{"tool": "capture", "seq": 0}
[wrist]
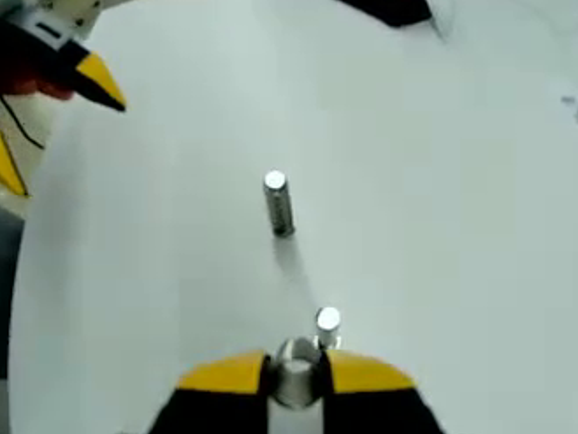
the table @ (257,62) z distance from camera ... 386 millimetres
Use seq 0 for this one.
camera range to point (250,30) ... 428 millimetres
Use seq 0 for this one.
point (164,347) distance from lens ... 226 millimetres
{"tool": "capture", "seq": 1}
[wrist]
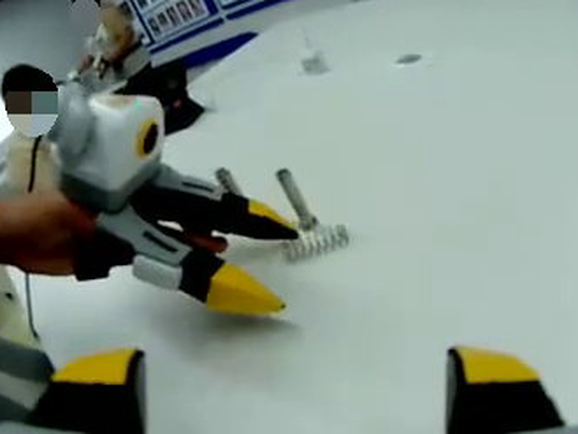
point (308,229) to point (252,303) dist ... 105 millimetres
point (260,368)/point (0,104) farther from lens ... point (0,104)
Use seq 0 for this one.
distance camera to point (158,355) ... 223 millimetres
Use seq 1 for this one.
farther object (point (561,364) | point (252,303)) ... point (252,303)
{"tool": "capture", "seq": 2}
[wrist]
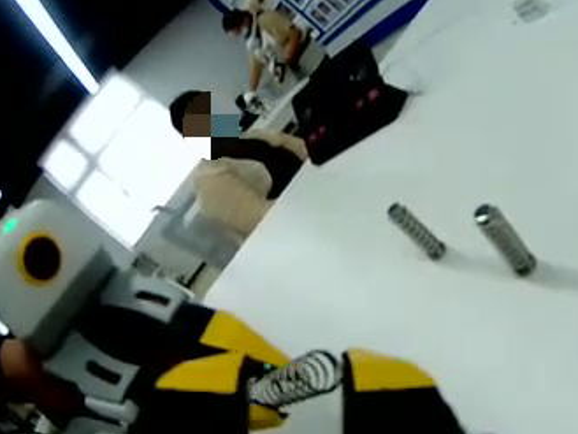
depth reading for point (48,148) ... 3877 millimetres
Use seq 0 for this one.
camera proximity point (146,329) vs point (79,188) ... point (146,329)
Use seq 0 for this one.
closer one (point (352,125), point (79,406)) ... point (79,406)
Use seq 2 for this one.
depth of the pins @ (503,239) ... 179 millimetres
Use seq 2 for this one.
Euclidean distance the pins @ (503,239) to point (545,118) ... 151 millimetres
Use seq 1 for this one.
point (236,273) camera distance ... 230 millimetres
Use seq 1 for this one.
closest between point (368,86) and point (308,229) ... point (308,229)
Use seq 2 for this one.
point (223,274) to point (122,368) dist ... 601 millimetres
